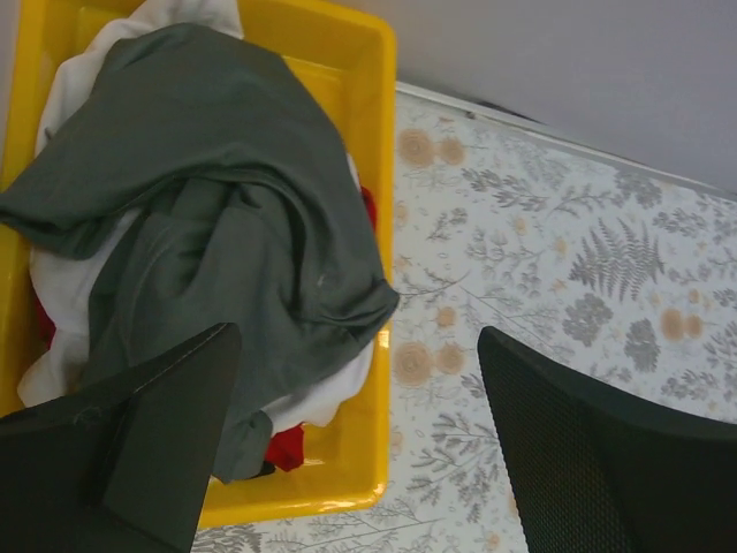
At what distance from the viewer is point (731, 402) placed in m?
0.57

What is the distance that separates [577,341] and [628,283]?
10.6cm

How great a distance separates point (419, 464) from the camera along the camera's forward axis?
0.40m

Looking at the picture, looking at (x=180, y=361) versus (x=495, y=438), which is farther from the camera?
(x=495, y=438)

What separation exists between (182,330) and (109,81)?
0.16 m

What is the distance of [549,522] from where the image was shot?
0.300 feet

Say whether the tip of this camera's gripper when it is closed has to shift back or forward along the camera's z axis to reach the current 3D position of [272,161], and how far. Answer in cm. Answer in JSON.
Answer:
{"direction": "forward", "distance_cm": 9.4}

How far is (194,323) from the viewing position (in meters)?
0.21

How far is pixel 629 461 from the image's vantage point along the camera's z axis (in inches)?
2.55

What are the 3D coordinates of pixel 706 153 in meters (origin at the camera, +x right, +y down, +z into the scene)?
(0.413, -0.151, 0.530)

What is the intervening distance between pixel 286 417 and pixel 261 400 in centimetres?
3.7

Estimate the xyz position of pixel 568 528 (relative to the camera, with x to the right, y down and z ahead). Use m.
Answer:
(0.039, 0.046, 0.084)

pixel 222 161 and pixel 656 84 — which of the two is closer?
pixel 222 161

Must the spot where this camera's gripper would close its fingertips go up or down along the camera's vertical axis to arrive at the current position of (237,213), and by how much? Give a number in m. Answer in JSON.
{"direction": "up", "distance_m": 0.052}

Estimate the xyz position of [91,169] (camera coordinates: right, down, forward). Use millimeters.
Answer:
(-139, -58, 233)

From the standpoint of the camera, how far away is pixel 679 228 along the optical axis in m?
0.56

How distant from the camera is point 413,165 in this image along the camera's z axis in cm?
42.4

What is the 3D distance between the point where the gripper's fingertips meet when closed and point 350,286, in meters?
0.13

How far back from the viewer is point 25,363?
266 mm

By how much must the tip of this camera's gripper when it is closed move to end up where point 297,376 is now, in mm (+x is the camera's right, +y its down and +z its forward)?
(-36, 39, 121)

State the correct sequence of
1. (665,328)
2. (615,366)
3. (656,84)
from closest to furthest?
(656,84) < (615,366) < (665,328)

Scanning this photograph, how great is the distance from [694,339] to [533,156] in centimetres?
31.5

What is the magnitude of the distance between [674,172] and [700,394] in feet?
0.92

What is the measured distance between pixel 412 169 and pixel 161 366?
1.170ft

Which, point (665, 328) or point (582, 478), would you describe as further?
point (665, 328)

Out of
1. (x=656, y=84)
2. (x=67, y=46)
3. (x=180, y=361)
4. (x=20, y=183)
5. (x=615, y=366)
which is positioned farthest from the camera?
(x=615, y=366)

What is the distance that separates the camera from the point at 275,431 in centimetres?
29.6
